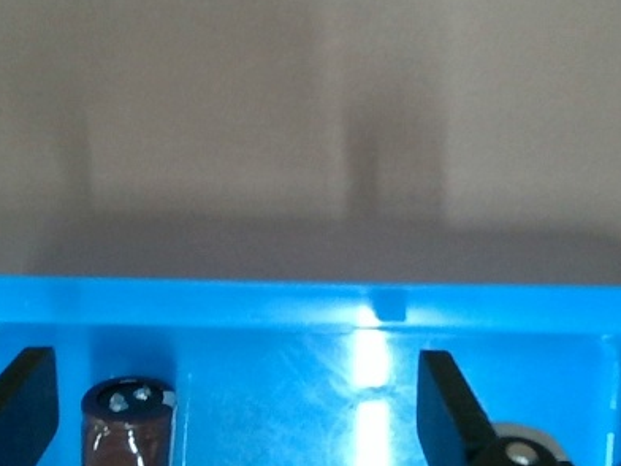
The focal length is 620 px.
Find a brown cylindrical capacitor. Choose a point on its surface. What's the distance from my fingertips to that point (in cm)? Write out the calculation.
Where the fingertips would meet: pixel (237, 383), depth ≈ 16.4 cm
Brown cylindrical capacitor: pixel (129, 412), depth ≈ 18.9 cm
Ahead = object depth − fingertip depth = 18.9 − 16.4 = 2.5 cm
Right of the fingertips ≈ -3.5 cm
Down from the fingertips ≈ 1.9 cm
Straight-line distance = √(ahead² + right² + down²) = √(2.5² + (-3.5)² + 1.9²) = 4.7 cm
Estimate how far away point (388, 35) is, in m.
0.197
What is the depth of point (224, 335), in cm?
20.8
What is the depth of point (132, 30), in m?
0.199
